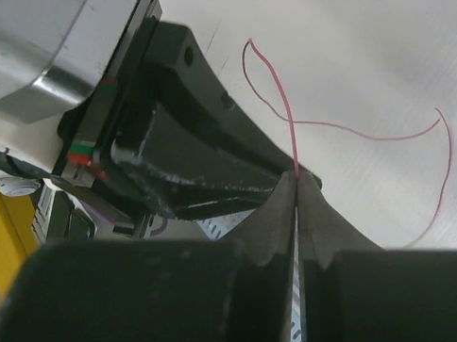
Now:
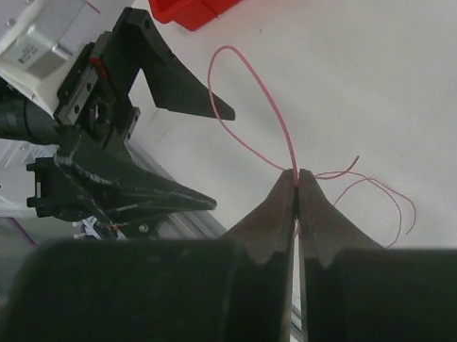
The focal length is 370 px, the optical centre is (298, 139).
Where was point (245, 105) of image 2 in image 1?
[318, 24]
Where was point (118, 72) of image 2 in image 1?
moved
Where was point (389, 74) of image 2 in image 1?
out of view
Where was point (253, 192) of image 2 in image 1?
[334, 143]
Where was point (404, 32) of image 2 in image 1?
out of view
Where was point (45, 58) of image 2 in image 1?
moved
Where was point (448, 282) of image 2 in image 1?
on the gripper
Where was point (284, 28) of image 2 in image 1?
out of view
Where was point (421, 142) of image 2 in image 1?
out of view
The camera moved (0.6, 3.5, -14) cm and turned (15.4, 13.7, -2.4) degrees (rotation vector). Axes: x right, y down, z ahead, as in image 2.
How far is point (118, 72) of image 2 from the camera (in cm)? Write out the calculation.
Same point in image 1: it moved, so can't triangulate
Depth ≈ 27.1 cm
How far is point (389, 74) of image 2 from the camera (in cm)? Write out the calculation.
Same point in image 1: out of view, so can't triangulate
Depth ≈ 49.2 cm
